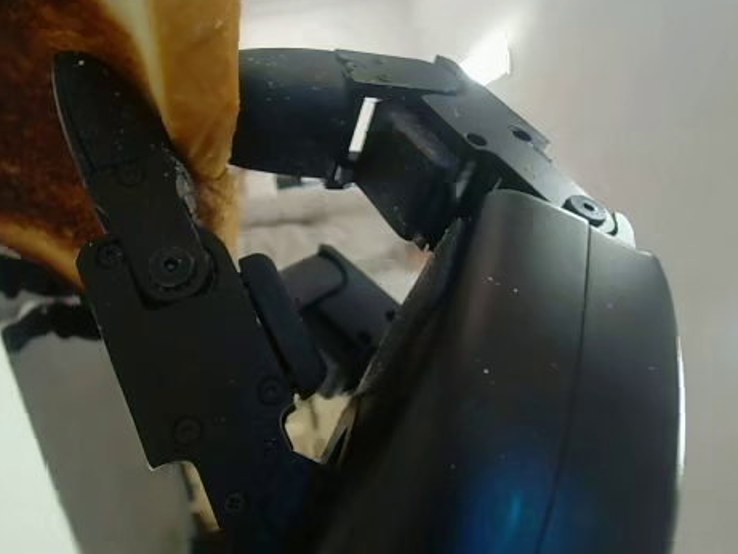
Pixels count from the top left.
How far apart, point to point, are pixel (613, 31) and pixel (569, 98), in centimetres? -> That's roughly 36.0 cm.
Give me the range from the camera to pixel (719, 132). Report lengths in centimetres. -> About 184.0 cm.
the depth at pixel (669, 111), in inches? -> 80.7 in.
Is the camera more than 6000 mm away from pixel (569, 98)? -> no
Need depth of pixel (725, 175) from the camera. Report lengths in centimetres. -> It's roughly 180.6 cm from the lens.
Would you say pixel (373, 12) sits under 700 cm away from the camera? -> yes
